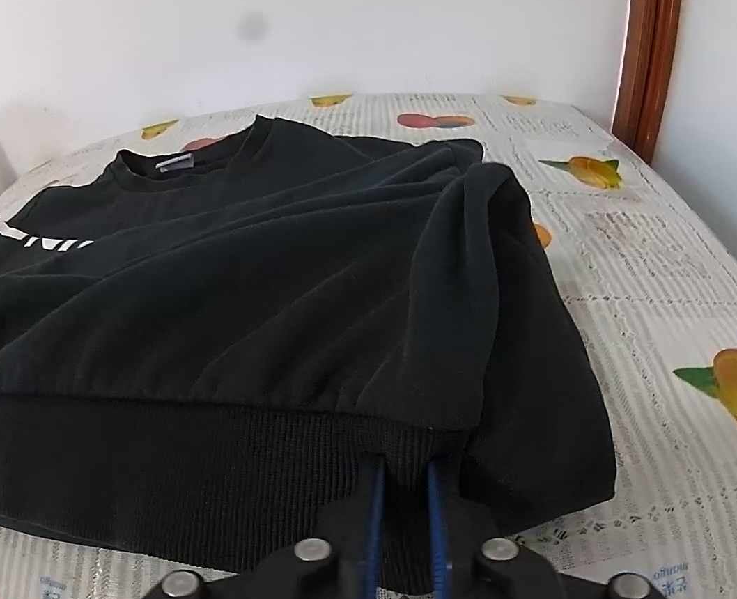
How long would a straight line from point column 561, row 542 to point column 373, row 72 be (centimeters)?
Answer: The distance is about 57.8 cm.
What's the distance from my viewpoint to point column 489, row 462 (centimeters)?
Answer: About 10.7 cm.
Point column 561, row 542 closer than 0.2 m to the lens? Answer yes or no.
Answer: Yes
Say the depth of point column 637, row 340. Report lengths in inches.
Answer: Estimated at 7.2 in.
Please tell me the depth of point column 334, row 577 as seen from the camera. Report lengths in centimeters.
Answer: Somewhere near 6.6 cm.
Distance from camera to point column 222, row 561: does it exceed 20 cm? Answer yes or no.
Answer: No
